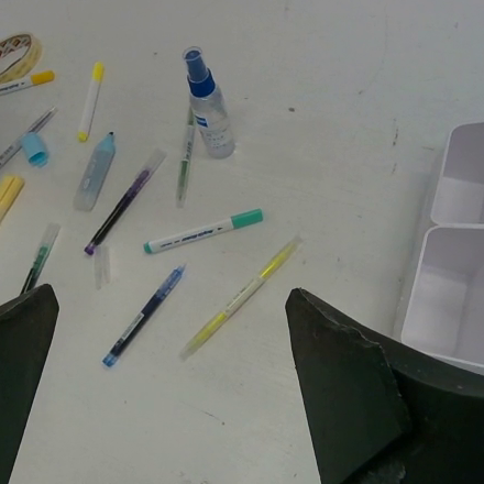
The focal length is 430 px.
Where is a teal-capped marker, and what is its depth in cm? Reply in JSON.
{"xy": [246, 219], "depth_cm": 42.3}
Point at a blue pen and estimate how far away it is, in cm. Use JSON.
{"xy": [175, 275], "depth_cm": 41.9}
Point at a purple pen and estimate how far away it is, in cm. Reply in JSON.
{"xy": [158, 154], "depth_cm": 48.9}
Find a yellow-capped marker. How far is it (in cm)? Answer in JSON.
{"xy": [97, 74], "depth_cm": 56.6}
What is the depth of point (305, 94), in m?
0.474
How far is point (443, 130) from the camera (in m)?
0.416
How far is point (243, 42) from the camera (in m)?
0.530
